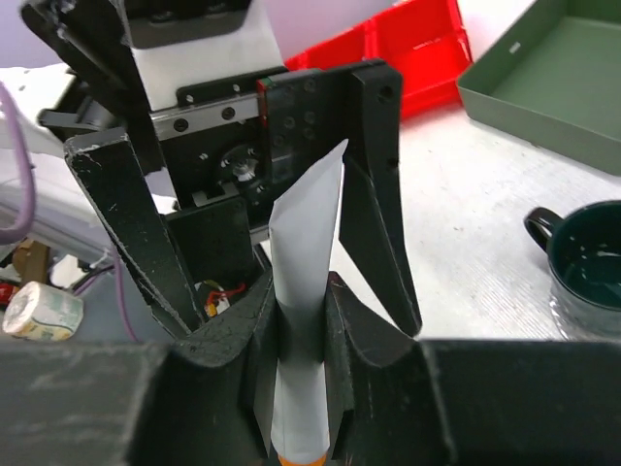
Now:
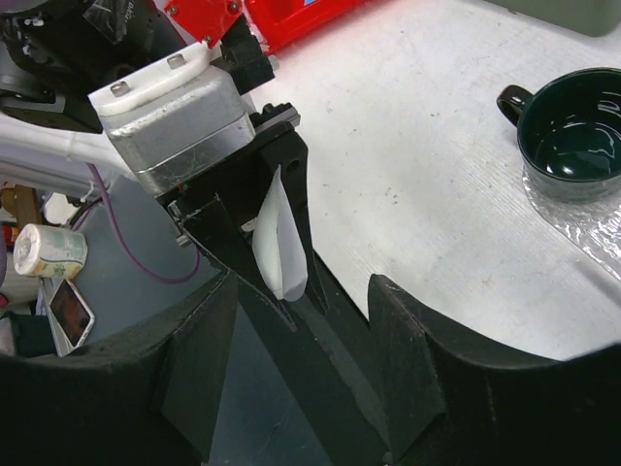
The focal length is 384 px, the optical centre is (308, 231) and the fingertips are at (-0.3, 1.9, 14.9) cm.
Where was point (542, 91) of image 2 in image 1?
[574, 215]
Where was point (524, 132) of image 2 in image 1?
[554, 252]
